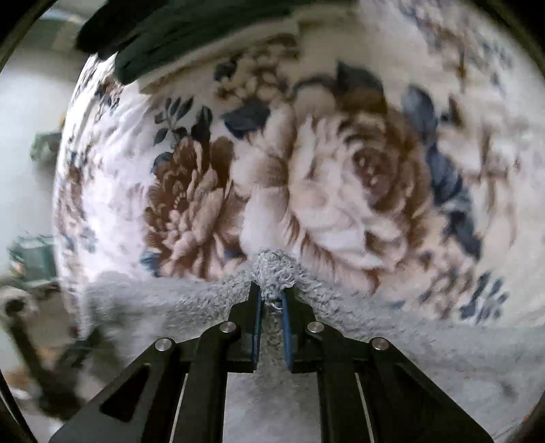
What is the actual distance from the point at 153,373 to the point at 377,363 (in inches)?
2.94

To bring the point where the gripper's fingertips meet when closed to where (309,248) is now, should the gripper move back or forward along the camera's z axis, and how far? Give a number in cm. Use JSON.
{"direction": "forward", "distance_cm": 4.7}

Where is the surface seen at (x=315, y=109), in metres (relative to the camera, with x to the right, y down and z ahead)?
(0.042, -0.113, 0.168)

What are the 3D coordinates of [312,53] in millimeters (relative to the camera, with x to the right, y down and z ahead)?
(45, -187, 158)

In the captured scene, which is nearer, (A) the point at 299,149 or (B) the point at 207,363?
(B) the point at 207,363

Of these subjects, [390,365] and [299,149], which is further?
[299,149]

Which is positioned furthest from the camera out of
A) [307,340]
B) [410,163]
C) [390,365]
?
[410,163]

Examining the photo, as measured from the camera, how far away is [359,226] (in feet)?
0.530

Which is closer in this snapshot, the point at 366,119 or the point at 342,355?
the point at 342,355

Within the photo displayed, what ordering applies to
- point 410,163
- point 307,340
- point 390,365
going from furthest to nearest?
1. point 410,163
2. point 307,340
3. point 390,365

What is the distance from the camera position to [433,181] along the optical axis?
13.9 centimetres

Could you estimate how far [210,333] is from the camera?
0.073 meters

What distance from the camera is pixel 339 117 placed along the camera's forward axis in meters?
0.162

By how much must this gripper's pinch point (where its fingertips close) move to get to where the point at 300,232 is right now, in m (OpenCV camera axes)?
(0.025, -0.035, 0.049)

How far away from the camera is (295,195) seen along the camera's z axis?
7.04 inches

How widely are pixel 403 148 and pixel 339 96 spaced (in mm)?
75

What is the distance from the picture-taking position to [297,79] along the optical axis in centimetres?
16.7

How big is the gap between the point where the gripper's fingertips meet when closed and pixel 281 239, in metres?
0.060

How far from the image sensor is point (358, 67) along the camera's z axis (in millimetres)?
147

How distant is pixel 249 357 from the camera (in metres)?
0.064

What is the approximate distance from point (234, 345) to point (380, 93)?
0.724 feet

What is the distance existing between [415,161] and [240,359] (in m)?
0.192

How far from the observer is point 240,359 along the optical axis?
0.208 feet

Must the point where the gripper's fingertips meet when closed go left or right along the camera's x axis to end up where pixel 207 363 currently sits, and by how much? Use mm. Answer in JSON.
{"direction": "left", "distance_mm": 22}

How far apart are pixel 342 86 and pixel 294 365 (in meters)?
0.216

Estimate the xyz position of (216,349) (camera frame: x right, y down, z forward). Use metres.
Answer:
(-0.019, 0.042, 0.064)

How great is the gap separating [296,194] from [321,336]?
0.129 meters
